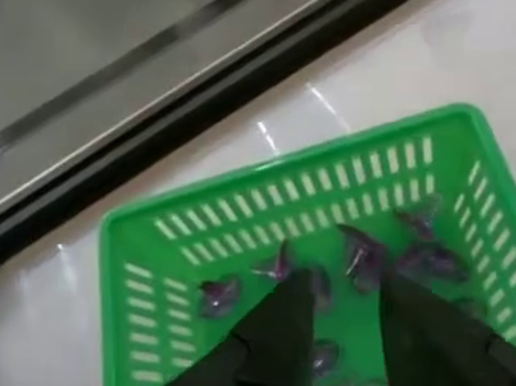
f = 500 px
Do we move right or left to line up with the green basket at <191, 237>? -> I'm going with left.
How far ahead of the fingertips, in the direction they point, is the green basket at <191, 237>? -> Around 98 millimeters to go.
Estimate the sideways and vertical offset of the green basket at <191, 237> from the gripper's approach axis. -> The gripper should go 58 millimeters left and 30 millimeters down.
